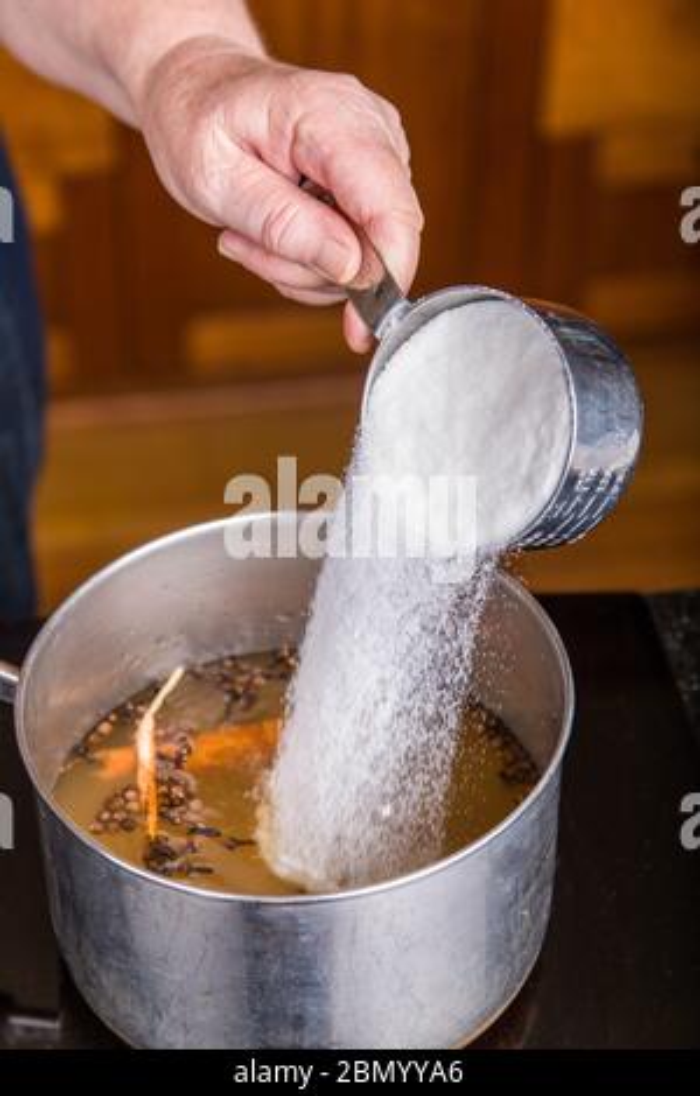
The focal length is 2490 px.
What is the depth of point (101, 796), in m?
0.893
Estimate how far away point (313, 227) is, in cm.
89.9
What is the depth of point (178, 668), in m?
0.956
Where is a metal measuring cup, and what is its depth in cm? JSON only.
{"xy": [584, 385], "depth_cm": 78.3}
